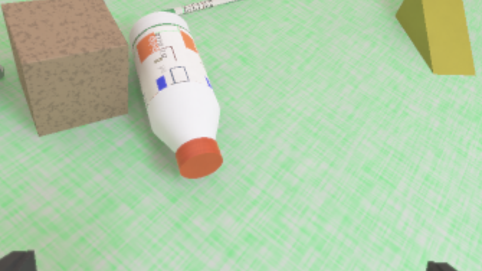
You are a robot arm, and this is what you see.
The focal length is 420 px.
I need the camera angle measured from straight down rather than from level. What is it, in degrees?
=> 40 deg.
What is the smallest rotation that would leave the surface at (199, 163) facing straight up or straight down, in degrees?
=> 90 deg.
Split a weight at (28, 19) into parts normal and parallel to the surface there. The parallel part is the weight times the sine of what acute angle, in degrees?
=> 0 deg.
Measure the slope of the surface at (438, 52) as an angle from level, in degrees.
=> 30 deg.
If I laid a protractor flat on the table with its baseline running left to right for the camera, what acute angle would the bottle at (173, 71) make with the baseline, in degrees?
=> 71 deg.
